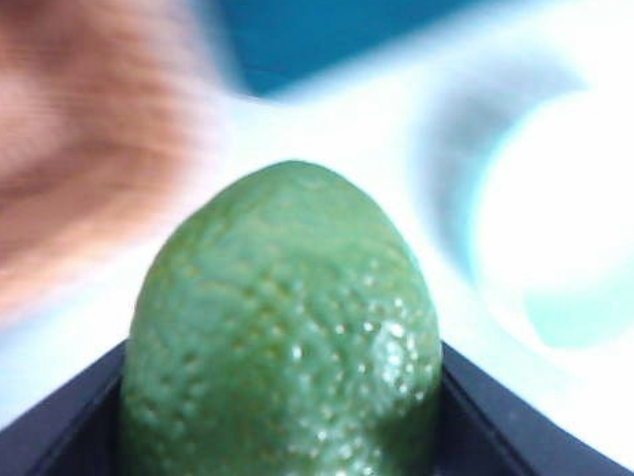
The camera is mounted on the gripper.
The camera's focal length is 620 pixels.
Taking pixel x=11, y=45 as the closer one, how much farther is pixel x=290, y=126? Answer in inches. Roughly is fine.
2 inches
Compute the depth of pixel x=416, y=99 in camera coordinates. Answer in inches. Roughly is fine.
12 inches
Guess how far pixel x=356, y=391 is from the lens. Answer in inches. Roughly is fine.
3 inches
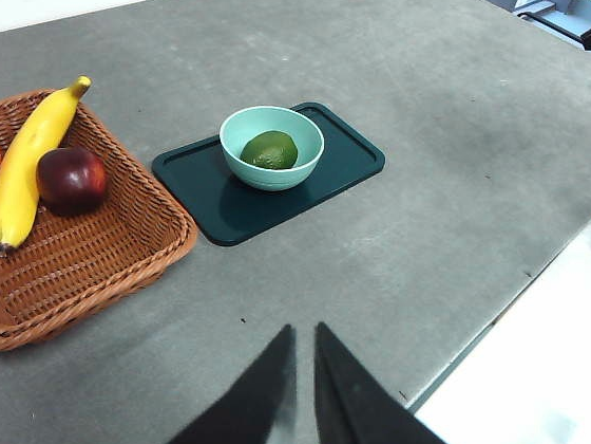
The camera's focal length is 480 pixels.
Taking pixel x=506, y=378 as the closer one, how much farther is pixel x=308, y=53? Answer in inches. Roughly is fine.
14 inches
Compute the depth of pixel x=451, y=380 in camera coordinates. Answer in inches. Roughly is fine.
17 inches
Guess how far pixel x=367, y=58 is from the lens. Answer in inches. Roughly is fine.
32 inches
